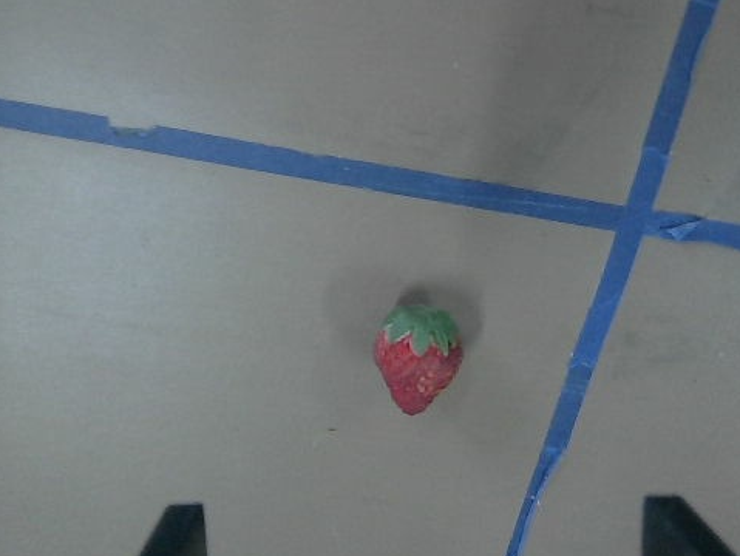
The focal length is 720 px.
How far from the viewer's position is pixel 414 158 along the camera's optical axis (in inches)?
9.87

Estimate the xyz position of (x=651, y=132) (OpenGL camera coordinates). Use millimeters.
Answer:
(97, 51, -248)

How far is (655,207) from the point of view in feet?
0.849

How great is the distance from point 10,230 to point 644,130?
0.229 meters

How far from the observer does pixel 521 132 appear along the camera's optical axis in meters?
0.247

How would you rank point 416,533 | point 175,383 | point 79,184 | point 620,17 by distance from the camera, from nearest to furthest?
point 620,17
point 79,184
point 175,383
point 416,533

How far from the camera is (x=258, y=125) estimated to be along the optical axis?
246mm

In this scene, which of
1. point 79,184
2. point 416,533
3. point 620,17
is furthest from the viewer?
point 416,533

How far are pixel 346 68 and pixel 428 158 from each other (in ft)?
0.137

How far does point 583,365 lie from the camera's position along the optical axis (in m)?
0.285

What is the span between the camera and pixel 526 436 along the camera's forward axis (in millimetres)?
298

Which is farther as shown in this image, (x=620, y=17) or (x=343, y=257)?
(x=343, y=257)

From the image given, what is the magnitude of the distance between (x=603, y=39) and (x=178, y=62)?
5.55 inches

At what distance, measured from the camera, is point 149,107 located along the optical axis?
0.243 meters

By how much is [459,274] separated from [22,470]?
0.658 feet

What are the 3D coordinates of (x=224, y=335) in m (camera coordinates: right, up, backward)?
(-0.056, -0.022, -0.278)

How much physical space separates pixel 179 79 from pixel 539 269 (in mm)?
145

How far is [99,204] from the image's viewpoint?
25.6 centimetres

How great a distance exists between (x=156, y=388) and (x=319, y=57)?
145 mm

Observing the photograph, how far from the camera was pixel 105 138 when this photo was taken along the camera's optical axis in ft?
0.811

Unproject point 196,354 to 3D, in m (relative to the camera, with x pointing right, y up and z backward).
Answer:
(-0.068, -0.030, -0.281)

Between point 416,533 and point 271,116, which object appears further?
point 416,533

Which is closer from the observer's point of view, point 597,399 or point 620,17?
point 620,17
